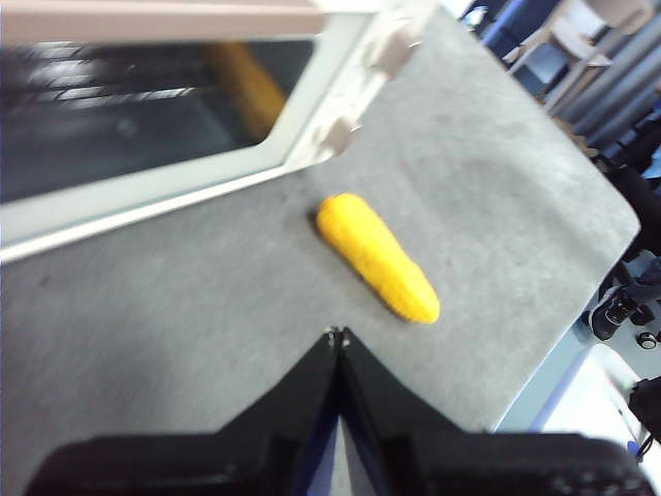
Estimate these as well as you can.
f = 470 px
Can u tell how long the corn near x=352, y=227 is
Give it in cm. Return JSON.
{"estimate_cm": 13.4}

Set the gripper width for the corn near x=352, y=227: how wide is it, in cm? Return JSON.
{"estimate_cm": 4.2}

